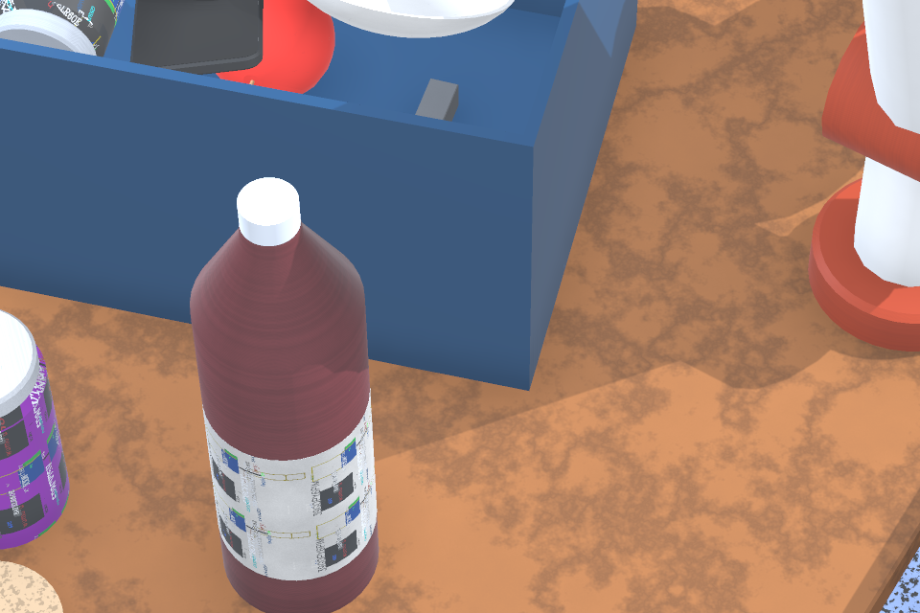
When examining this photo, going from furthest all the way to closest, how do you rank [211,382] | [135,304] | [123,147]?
[135,304] > [123,147] > [211,382]

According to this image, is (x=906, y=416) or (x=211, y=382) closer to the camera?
(x=211, y=382)

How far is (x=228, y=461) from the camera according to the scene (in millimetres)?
1542

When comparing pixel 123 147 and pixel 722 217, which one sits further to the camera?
pixel 722 217

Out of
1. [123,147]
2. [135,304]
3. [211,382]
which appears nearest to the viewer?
[211,382]

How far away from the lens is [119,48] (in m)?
1.903

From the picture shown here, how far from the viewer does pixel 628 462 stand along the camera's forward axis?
1.707 meters

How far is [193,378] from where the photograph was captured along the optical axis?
174.6 cm

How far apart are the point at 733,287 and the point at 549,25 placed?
23.8 cm

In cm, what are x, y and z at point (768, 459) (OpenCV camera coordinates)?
(17.8, 8.8, 170.7)

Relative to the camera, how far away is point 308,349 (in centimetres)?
145.9

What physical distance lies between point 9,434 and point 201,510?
14.6 cm

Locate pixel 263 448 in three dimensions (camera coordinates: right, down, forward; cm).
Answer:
(-10.1, 7.3, 151.5)

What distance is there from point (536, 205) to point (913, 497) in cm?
28.2

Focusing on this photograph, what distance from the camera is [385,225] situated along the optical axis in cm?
164.8

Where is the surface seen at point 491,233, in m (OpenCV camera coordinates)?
(0.017, -0.040, 1.630)

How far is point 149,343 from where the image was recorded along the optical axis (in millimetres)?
1762

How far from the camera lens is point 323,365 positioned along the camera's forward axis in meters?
1.468

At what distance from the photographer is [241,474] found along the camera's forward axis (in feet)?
5.061

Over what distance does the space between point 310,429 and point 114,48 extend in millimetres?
482

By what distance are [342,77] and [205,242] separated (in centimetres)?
22.5

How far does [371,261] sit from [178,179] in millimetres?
118
